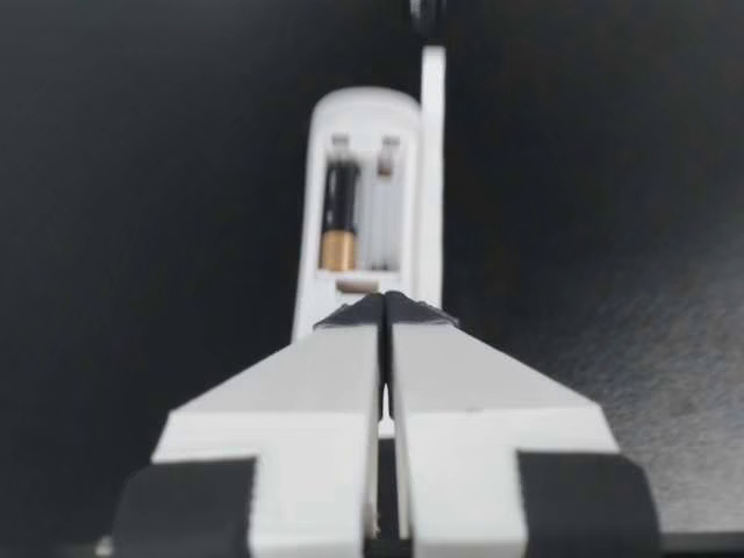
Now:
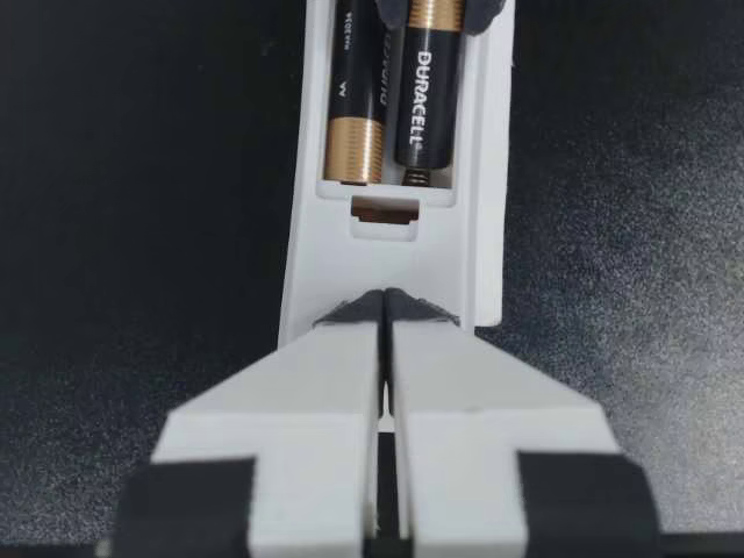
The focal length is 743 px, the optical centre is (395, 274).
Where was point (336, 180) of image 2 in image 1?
[326, 269]
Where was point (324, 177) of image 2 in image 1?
[319, 267]
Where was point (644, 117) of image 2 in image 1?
[529, 236]
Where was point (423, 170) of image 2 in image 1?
[382, 262]
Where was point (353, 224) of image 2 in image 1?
[338, 295]
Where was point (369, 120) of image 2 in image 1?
[347, 232]
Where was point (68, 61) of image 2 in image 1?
[154, 212]
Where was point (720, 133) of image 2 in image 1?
[579, 244]
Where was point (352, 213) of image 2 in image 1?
[337, 288]
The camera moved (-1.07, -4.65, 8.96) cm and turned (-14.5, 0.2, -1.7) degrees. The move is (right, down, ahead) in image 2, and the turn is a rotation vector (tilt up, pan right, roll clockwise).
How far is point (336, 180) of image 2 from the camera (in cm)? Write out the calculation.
Same point in image 1: (326, 269)
Lens distortion: small
With the camera's turn undone = (326, 269) rotated by (14.5, -0.2, 1.7) degrees = (324, 74)
Shift in y = 74 - 180 = -106 px
Pixels from centre = 74 - 274 = -200 px
Depth = (focal length * move down - pixels from centre * move ahead) / shift = (743 * (-4.65) - (-200) * 8.96) / (-106) = (-3454.95 - (-1792)) / (-106) = -1662.95 / (-106) = 15.7 cm
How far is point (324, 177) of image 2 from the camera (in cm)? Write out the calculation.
Same point in image 1: (319, 267)
Lens distortion: small
With the camera's turn undone = (319, 267) rotated by (14.5, -0.2, 1.7) degrees = (317, 72)
Shift in y = 72 - 177 = -105 px
Pixels from centre = 72 - 274 = -202 px
Depth = (focal length * move down - pixels from centre * move ahead) / shift = (743 * (-4.65) - (-202) * 8.96) / (-105) = (-3454.95 - (-1809.92)) / (-105) = -1645.03 / (-105) = 15.7 cm
